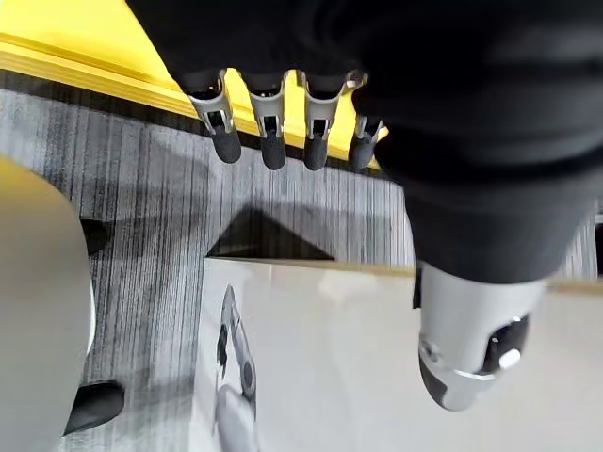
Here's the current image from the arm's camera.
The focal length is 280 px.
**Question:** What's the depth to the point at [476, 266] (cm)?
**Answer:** approximately 6.2 centimeters

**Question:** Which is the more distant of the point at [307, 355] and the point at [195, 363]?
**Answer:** the point at [195, 363]

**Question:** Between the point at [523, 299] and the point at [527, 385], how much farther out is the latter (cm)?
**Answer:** approximately 4.6 centimeters

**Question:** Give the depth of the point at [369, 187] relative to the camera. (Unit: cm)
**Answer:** approximately 80.5 centimeters

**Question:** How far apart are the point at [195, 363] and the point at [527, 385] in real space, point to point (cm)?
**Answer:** approximately 56.5 centimeters

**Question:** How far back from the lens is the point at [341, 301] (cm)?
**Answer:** approximately 20.3 centimeters

